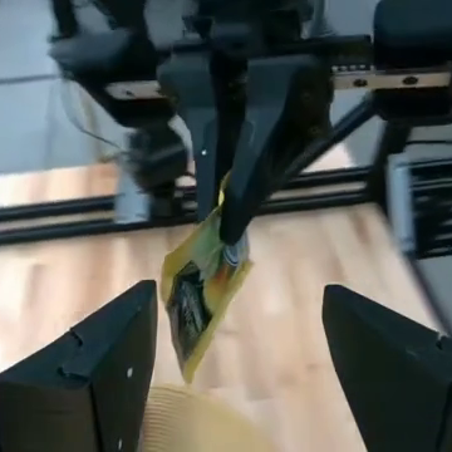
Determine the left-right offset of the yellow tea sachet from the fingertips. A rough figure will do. left 1 cm
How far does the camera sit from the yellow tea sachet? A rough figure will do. 17 cm
